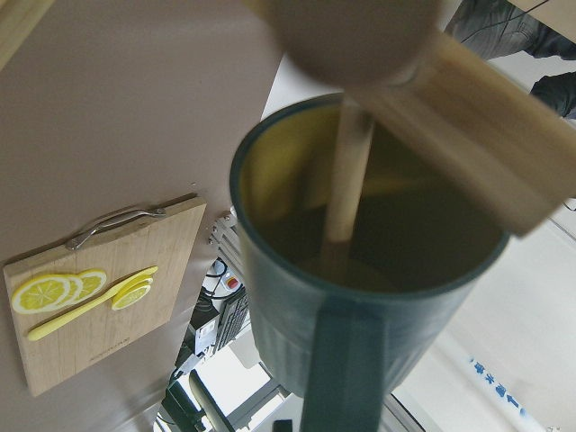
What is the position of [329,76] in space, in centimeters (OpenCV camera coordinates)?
(0.9, -3.0, 8.9)

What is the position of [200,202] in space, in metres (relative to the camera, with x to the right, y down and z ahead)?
(-0.118, -0.021, 0.559)

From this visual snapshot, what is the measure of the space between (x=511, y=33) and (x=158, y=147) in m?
1.062

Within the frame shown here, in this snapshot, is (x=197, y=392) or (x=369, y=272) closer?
(x=369, y=272)

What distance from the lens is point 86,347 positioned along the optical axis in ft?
2.066

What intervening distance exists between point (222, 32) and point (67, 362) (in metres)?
0.523

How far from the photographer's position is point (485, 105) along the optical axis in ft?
0.291

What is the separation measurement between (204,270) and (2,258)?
388 mm

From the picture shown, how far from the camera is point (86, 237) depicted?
17.78 inches

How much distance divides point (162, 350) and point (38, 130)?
0.706m

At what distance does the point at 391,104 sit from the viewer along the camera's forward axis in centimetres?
9.8

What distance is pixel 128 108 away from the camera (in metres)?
0.375

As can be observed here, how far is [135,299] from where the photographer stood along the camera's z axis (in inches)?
23.93

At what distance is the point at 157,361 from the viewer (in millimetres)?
961

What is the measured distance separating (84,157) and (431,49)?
1.194 feet

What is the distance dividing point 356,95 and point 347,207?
3.9 cm

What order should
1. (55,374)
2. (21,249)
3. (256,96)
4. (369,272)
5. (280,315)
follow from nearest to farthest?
(280,315)
(369,272)
(21,249)
(256,96)
(55,374)

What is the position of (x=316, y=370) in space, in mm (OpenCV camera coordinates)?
(6, 35, 97)

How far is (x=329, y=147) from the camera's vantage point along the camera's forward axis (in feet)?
0.512

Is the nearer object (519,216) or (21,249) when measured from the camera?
(519,216)

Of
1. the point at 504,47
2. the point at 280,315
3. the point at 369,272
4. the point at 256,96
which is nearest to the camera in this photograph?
the point at 280,315

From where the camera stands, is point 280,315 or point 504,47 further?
point 504,47

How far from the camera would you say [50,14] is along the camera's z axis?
27.4 cm
